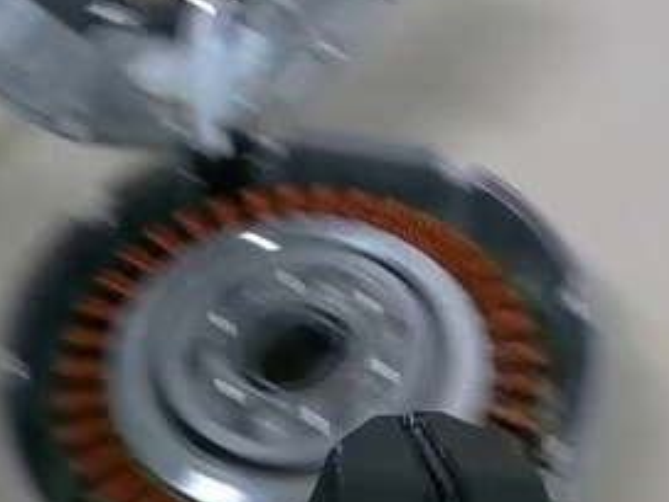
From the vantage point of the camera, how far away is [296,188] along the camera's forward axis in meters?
0.18

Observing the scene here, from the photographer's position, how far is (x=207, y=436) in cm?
14.2

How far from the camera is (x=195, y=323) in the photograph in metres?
0.16

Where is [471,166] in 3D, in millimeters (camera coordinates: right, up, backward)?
(29, 18, -211)

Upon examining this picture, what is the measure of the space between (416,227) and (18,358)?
0.232 feet

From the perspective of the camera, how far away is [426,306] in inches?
6.22

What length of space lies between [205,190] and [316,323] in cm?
3.7

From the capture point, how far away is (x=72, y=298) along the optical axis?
162mm

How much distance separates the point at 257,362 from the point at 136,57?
58 mm

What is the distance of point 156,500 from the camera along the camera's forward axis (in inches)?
5.40

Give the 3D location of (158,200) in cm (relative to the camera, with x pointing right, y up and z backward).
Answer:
(-3.2, 0.9, -17.5)

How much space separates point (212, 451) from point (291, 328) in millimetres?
25

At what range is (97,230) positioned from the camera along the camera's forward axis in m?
0.17

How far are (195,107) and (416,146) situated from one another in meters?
0.06

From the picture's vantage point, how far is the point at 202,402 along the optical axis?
0.15 meters

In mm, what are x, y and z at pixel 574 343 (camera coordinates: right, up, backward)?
(38, -15, -155)

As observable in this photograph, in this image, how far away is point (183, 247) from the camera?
0.17 m

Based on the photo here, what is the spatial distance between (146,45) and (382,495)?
0.12 m
